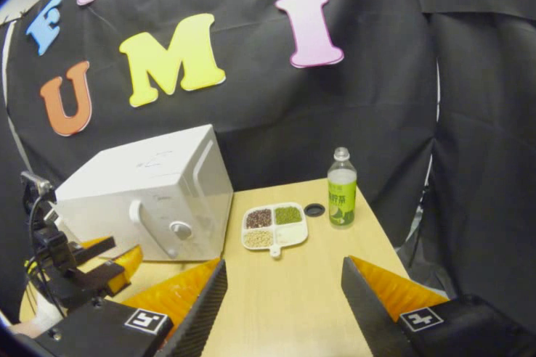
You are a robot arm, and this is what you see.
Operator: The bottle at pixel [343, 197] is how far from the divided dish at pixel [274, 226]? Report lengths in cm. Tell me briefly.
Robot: roughly 19.5 cm
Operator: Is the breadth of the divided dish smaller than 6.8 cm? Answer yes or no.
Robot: No.
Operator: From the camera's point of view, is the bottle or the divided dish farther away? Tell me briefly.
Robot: The divided dish, by depth.
